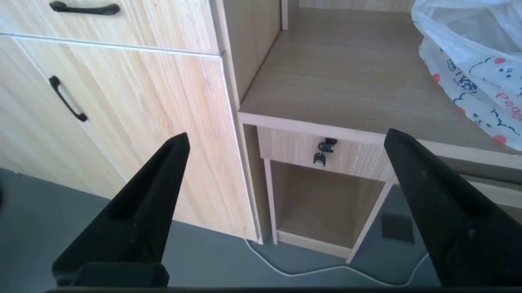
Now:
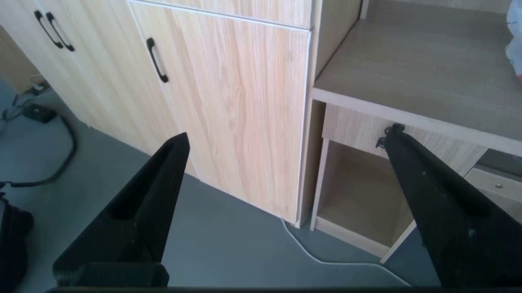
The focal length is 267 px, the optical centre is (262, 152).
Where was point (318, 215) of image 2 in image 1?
[278, 229]
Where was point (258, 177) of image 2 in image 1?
[208, 203]
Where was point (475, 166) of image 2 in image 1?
hidden
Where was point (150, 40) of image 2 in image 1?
[54, 78]
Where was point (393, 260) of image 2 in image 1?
[357, 259]
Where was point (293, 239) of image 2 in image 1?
[258, 257]
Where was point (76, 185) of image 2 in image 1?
[6, 242]
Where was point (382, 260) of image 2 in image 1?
[347, 261]
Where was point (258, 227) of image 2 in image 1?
[221, 251]
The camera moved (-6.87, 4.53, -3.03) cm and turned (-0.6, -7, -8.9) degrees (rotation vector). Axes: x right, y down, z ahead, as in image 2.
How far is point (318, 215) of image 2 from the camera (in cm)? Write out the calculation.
Same point in image 1: (278, 229)
Lens distortion: small
With the camera's turn undone = (278, 229) rotated by (0.6, 7, 8.9) degrees = (299, 231)
Disparity in x = 299 - 318 = -19 px
Pixels from centre = 299 - 262 = 37 px
Depth = (focal length · move right - pixels from centre · move ahead) / disparity = (267 · (-6.87) - 37 · (-3.03)) / (-19) = (-1834.29 - (-112.11)) / (-19) = -1722.18 / (-19) = 90.6 cm
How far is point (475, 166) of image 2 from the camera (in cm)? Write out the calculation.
Same point in image 1: hidden, so can't triangulate
Depth by eye ≈ 49.2 cm
